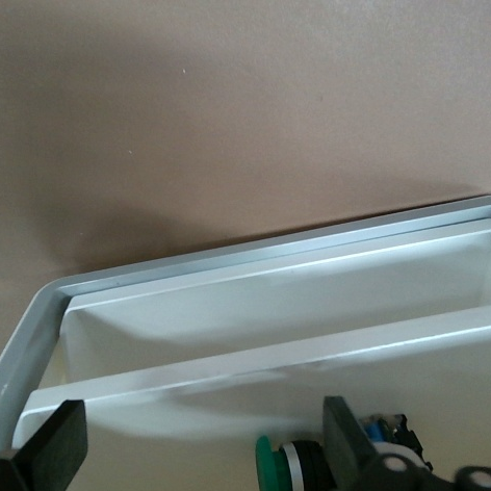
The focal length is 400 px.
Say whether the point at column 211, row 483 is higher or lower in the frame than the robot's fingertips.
lower

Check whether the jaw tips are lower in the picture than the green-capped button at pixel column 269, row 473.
no

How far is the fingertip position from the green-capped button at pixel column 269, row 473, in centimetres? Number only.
5

